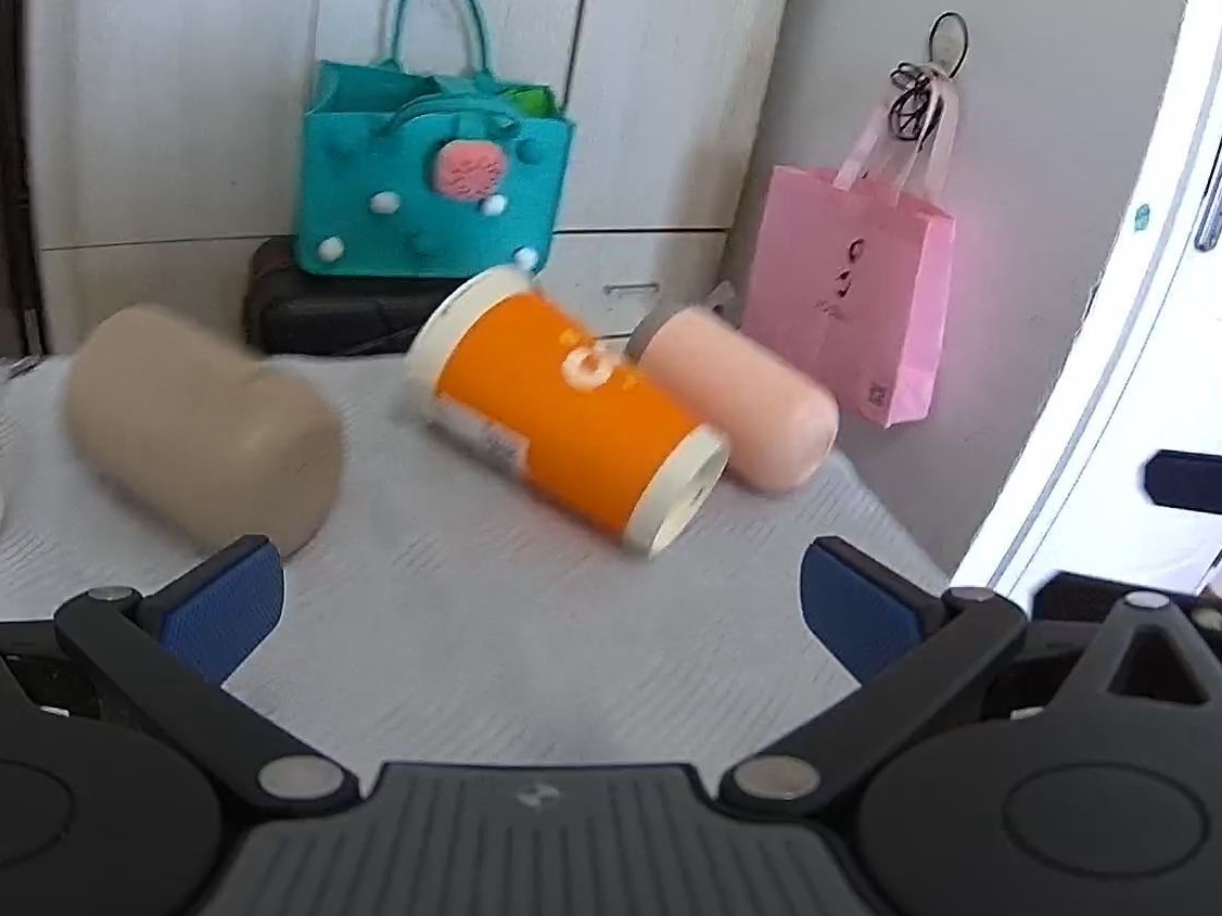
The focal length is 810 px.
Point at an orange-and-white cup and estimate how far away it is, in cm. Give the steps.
Location: (501, 367)
Edges: (515, 475), (615, 351)
Size in pixels = √((615 − 515)² + (475 − 351)²) = 159 px
Real size ≈ 7.0 cm
Depth = focal length × real size / size in pixels = 810 × 7.0 / 159 = 35.7 cm
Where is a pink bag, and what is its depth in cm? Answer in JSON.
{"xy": [851, 269], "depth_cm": 95.4}
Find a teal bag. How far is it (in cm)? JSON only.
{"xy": [423, 176], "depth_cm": 82.9}
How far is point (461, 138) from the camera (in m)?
0.818
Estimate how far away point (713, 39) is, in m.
1.110
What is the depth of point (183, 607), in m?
0.101
